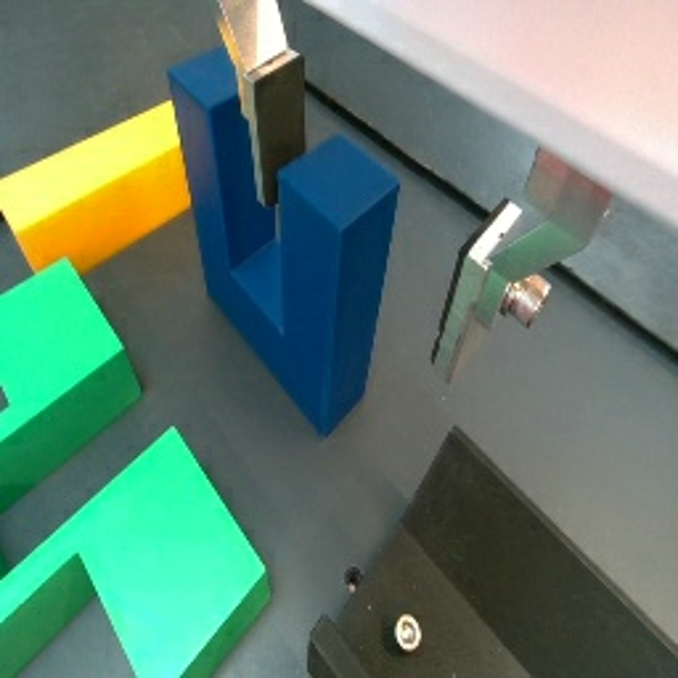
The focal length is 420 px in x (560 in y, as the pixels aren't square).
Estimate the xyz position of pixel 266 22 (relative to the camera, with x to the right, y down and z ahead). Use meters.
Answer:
(-0.022, -0.082, 0.140)

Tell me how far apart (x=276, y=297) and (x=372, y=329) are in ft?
0.160

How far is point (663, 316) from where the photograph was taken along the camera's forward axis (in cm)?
24.1

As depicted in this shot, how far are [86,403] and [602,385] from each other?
0.877 ft

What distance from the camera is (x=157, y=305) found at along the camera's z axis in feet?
0.780

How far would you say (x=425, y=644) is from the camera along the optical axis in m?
0.159

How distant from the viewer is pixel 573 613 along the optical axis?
0.149 m

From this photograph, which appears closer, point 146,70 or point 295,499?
point 295,499

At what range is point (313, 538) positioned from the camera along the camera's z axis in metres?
0.182

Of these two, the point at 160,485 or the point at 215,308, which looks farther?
the point at 215,308

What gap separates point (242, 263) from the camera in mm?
208

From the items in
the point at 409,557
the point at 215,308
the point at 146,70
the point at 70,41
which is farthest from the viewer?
the point at 146,70

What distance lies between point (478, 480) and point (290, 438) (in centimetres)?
8.8

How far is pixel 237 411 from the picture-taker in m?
0.209

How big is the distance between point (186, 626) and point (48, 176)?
20.0cm

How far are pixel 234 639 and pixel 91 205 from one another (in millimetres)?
187

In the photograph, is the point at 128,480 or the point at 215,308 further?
the point at 215,308

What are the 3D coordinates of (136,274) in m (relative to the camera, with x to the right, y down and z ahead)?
(-0.117, -0.031, 0.249)

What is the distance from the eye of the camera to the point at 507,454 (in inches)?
8.18

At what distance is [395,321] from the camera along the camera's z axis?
0.802 ft

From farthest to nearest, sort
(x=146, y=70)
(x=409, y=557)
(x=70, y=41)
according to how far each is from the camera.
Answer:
(x=146, y=70) > (x=70, y=41) > (x=409, y=557)

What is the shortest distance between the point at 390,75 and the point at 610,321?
206 mm

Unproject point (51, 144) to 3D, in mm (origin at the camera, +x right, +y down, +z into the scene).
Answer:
(-185, -98, 272)
